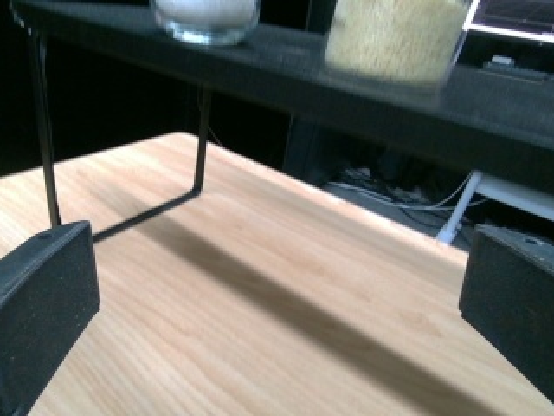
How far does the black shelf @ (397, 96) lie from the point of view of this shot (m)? 0.147m
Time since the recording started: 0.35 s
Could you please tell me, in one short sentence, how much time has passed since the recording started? It has been 0.35 s since the recording started.
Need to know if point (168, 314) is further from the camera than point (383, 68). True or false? true
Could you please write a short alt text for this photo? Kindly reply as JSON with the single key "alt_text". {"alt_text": "A wrist-camera view of a wooden tabletop with a black raised shelf holding two containers, and dark gripper fingers at either side."}
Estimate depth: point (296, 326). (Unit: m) 0.326m
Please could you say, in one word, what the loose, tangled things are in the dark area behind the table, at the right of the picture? Cables
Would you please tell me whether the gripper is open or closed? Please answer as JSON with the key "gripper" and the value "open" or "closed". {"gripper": "open"}
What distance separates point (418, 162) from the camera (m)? 2.044m
